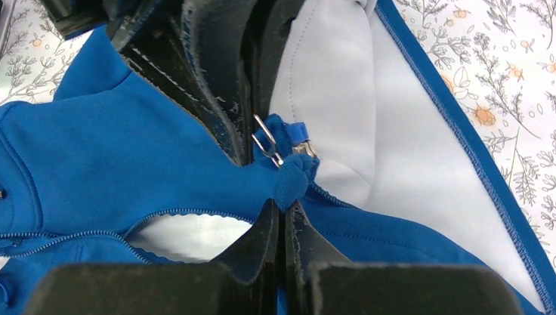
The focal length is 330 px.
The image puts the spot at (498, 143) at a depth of 31.1 cm.
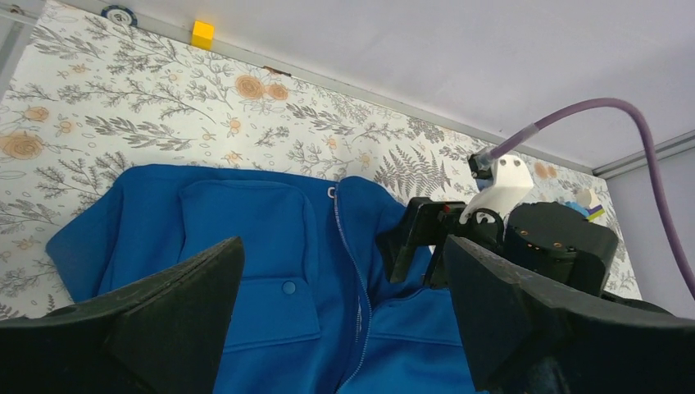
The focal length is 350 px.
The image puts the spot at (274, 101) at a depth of 49.7 cm.
